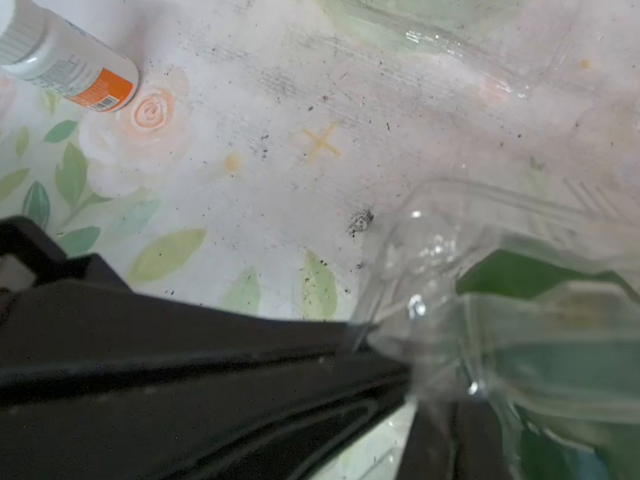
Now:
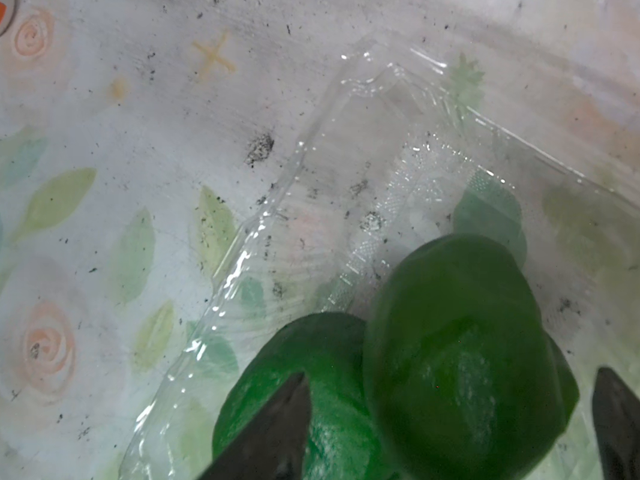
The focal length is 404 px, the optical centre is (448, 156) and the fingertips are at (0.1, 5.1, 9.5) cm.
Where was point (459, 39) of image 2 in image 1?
[530, 146]
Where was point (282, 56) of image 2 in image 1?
[382, 147]
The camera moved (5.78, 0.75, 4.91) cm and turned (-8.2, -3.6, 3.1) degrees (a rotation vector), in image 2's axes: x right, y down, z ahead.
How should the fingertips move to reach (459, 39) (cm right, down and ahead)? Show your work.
Match in image 1: (530, 146)
Lens distortion: small
Without the rotation = (530, 146) rotated by (8.2, 3.6, -3.1) degrees = (556, 82)
Disparity in x = 556 - 459 = 97 px
Pixels from centre = 556 - 448 = 108 px
Depth = (focal length × move right - pixels from centre × move ahead) / disparity = (404 × 5.78 - 108 × 4.91) / 97 = (2335.12 - 530.28) / 97 = 1804.84 / 97 = 18.6 cm
Right of the camera ≈ 0.5 cm
Down from the camera ≈ -5.0 cm
From the fingertips = (right, down, depth) - fingertips = (0.5, -5.0, 18.6) - (0.1, 5.1, 9.5) = (0.4, -10.1, 9.1) cm
Between the fingers? no
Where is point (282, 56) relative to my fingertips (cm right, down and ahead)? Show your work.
Match in image 1: (382, 147)
Lens distortion: small
Without the rotation = (382, 147) rotated by (8.2, 3.6, -3.1) degrees = (405, 92)
Disparity in x = 405 - 282 = 123 px
Pixels from centre = 405 - 448 = -43 px
Depth = (focal length × move right - pixels from centre × move ahead) / disparity = (404 × 5.78 - (-43) × 4.91) / 123 = (2335.12 - (-211.13)) / 123 = 2546.25 / 123 = 20.7 cm
Right of the camera ≈ -8.5 cm
Down from the camera ≈ -4.8 cm
From the fingertips = (right, down, depth) - fingertips = (-8.5, -4.8, 20.7) - (0.1, 5.1, 9.5) = (-8.6, -9.9, 11.2) cm
Between the fingers? no
